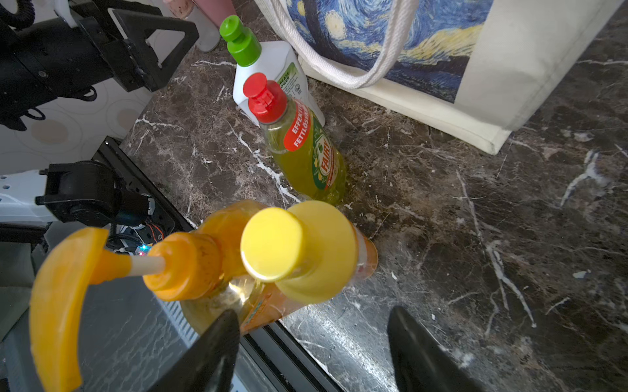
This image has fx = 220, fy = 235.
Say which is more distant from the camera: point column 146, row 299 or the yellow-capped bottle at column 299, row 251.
Point column 146, row 299
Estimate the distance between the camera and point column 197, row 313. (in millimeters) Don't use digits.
One hundred forty-five millimetres
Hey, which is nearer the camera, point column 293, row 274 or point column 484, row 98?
Point column 293, row 274
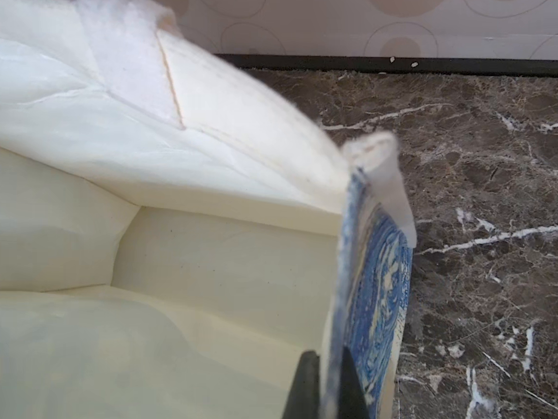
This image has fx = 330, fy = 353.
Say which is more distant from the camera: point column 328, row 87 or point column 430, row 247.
Point column 328, row 87
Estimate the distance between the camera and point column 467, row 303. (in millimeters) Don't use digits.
Three hundred thirty-four millimetres
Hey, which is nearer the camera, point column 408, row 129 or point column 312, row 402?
Point column 312, row 402
